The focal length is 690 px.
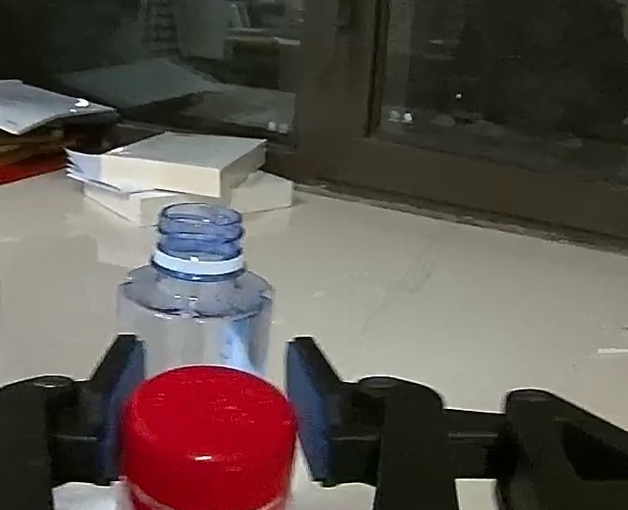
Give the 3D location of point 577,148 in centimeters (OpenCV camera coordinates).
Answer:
(34.8, -13.1, 85.6)

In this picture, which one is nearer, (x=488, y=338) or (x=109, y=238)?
(x=488, y=338)

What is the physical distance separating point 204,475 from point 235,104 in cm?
97.8

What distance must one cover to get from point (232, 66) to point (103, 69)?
256 millimetres

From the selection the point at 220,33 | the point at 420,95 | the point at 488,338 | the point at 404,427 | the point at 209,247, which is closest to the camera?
the point at 404,427

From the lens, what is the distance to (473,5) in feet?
2.784

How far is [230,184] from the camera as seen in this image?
81.9 cm

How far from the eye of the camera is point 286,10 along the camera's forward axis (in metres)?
0.955

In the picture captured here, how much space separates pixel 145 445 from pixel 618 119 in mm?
861

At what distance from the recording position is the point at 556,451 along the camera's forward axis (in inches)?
3.16

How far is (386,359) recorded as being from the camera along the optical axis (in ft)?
1.732

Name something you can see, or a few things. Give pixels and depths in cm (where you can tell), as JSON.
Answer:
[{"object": "red cap", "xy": [207, 435], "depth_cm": 10.0}, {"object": "dark window", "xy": [562, 6]}]

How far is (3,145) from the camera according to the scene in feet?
2.902

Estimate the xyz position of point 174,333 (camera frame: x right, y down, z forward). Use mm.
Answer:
(-44, 25, 217)

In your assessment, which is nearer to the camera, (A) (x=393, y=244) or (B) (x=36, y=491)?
(B) (x=36, y=491)

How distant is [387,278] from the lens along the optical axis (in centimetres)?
69.3

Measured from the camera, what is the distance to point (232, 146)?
916mm

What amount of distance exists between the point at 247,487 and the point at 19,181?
0.885 meters
